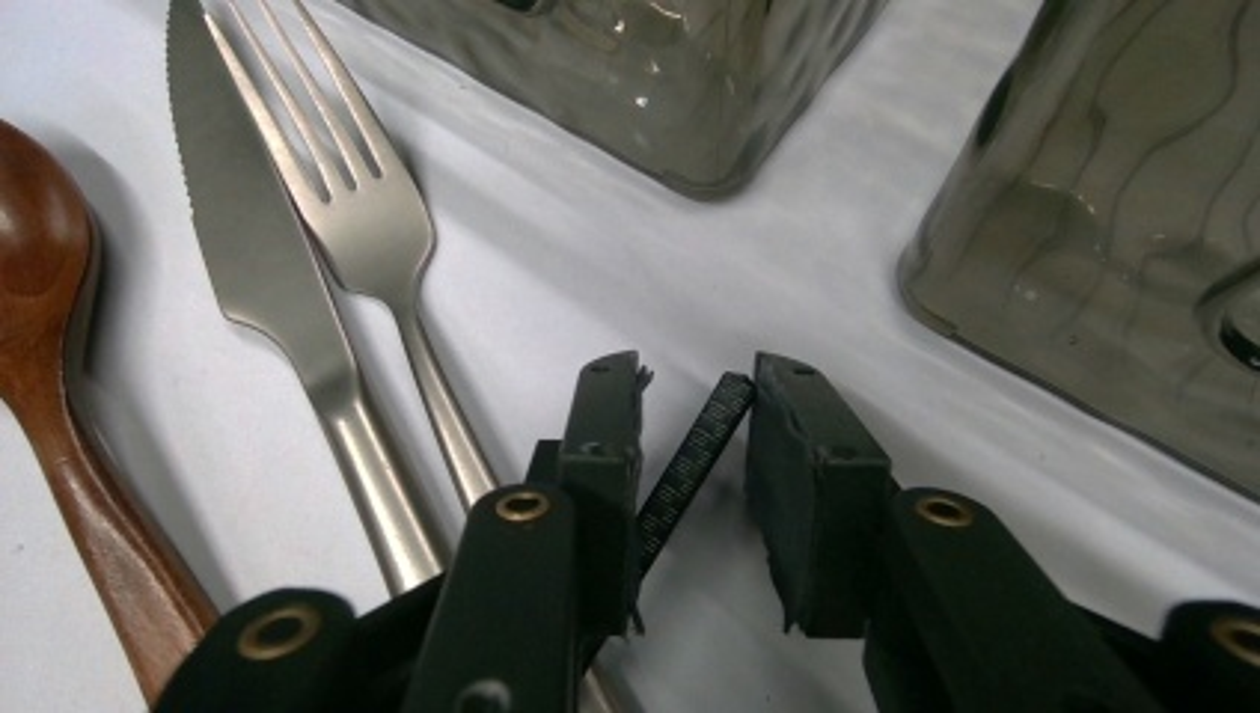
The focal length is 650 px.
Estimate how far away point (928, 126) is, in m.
0.131
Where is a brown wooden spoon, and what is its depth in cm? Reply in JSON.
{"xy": [158, 607], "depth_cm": 10.3}
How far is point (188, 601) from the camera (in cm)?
10.4
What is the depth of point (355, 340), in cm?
12.4
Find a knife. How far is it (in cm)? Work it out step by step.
Pixel: (265, 271)
Edge pixels: (233, 320), (323, 280)
Apparent span = √((323 - 233)² + (320 - 280)²) = 98 px
Real span ≈ 1.9 cm
Depth = focal length × real span / apparent span = 650 × 1.9 / 98 = 12.6 cm
